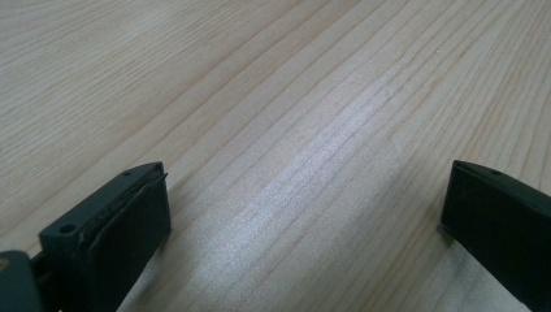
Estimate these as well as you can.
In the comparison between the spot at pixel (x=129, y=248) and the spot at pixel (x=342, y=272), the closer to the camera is the spot at pixel (x=129, y=248).
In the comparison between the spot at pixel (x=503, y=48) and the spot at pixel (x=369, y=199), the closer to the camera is the spot at pixel (x=369, y=199).
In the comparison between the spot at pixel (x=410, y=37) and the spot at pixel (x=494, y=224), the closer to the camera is the spot at pixel (x=494, y=224).
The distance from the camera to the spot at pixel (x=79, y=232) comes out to 52 millimetres.
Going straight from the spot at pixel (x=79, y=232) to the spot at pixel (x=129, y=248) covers 16 millimetres.
